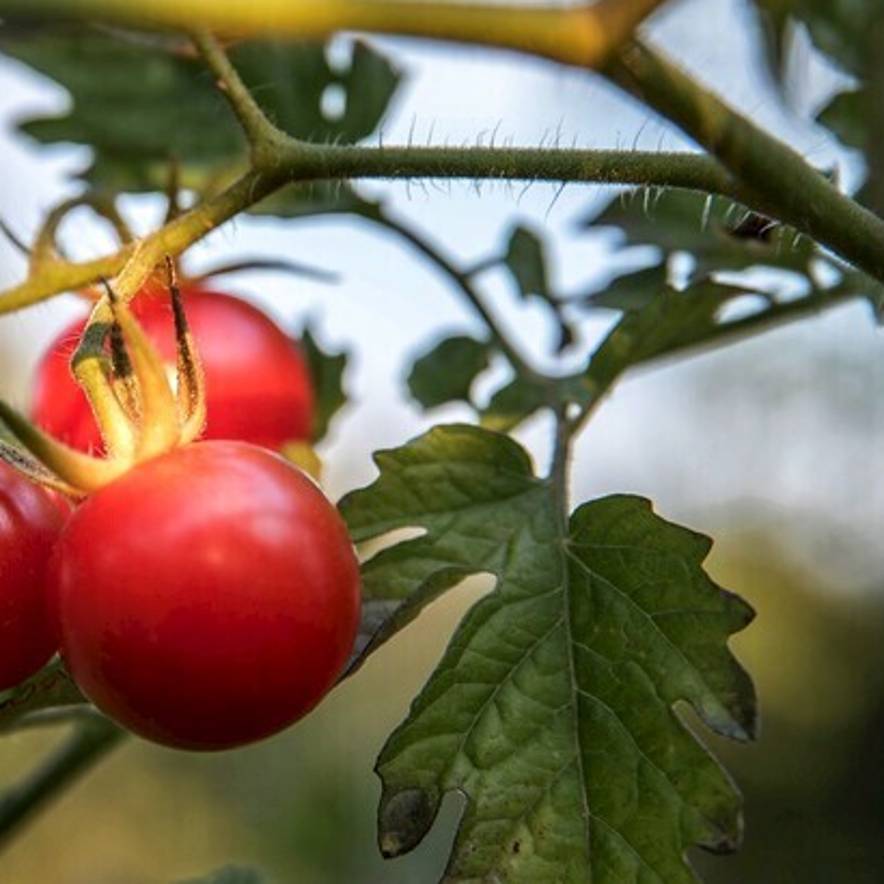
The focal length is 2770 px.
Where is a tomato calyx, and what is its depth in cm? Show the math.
Pixel: (113, 397)
Edges: (18, 464), (190, 341)
Apparent size = sqrt((190 - 18)^2 + (464 - 341)^2) = 211 px
Actual size: about 2.0 cm
Distance = focal length * actual size / apparent size = 2770 * 2.0 / 211 = 26.3 cm
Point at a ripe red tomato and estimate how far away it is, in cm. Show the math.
Pixel: (208, 596)
Edges: (70, 673), (339, 520)
Apparent size = sqrt((339 - 70)^2 + (673 - 520)^2) = 309 px
Actual size: about 2.7 cm
Distance = focal length * actual size / apparent size = 2770 * 2.7 / 309 = 24.2 cm
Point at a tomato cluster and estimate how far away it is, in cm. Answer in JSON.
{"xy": [126, 557], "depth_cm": 24.3}
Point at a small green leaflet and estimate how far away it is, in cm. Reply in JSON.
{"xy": [561, 725], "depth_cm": 26.9}
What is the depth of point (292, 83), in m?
0.337
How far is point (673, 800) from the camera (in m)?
0.265
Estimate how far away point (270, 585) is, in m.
0.242
